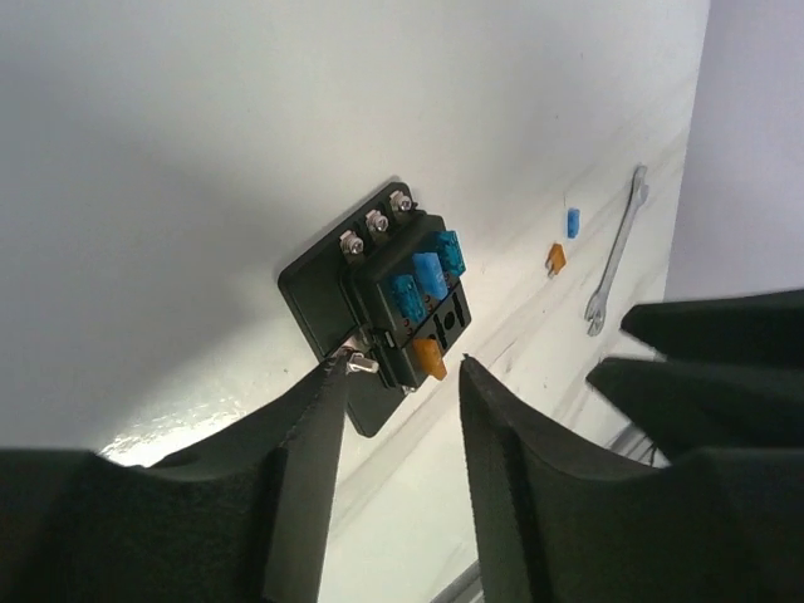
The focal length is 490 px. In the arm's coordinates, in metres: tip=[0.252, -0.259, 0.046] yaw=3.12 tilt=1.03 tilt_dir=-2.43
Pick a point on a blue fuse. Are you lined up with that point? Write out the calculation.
Blue fuse: pixel (429, 266)
Where the gripper would land if it went straight down: (316, 343)
Error right in the picture: about 0.037 m
Error up in the picture: about 0.023 m
Picture right, in the arm's axes = (cos(yaw), sin(yaw)) = (cos(3.12), sin(3.12)) = (-1.000, 0.022)
Picture up, in the arm's axes = (-sin(yaw), cos(yaw)) = (-0.022, -1.000)
Move = error right * picture right + error up * picture up = 0.037 * (-1.000, 0.022) + 0.023 * (-0.022, -1.000) = (-0.038, -0.022) m
New position = tip + move = (0.252, -0.259) + (-0.038, -0.022) = (0.214, -0.281) m
Length of the move = sqrt((-0.038)^2 + (-0.022)^2) = 0.044 m
Lined up (within 0.02 m)? 0.044 >= 0.02, so no
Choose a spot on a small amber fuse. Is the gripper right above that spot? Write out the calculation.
Small amber fuse: pixel (429, 352)
Where the gripper would land if it went straight down: (316, 343)
Error right in the picture: about 0.039 m
Error up in the picture: about -0.010 m
Picture right, in the arm's axes = (cos(yaw), sin(yaw)) = (cos(3.12), sin(3.12)) = (-1.000, 0.022)
Picture up, in the arm's axes = (-sin(yaw), cos(yaw)) = (-0.022, -1.000)
Move = error right * picture right + error up * picture up = 0.039 * (-1.000, 0.022) + (-0.010) * (-0.022, -1.000) = (-0.039, 0.011) m
New position = tip + move = (0.252, -0.259) + (-0.039, 0.011) = (0.213, -0.248) m
Length of the move = sqrt((-0.039)^2 + 0.011^2) = 0.041 m
Lined up (within 0.02 m)? 0.041 >= 0.02, so no
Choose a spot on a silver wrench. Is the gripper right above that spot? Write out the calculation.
Silver wrench: pixel (596, 310)
Where the gripper would land if it went straight down: (316, 343)
Error right in the picture: about 0.300 m
Error up in the picture: about -0.056 m, ignoring height (the point only appears above the landing spot because of the viewpoint)
Picture right, in the arm's axes = (cos(yaw), sin(yaw)) = (cos(3.12), sin(3.12)) = (-1.000, 0.022)
Picture up, in the arm's axes = (-sin(yaw), cos(yaw)) = (-0.022, -1.000)
Move = error right * picture right + error up * picture up = 0.300 * (-1.000, 0.022) + (-0.056) * (-0.022, -1.000) = (-0.299, 0.063) m
New position = tip + move = (0.252, -0.259) + (-0.299, 0.063) = (-0.047, -0.196) m
Length of the move = sqrt((-0.299)^2 + 0.063^2) = 0.306 m
Lined up (within 0.02 m)? 0.306 >= 0.02, so no
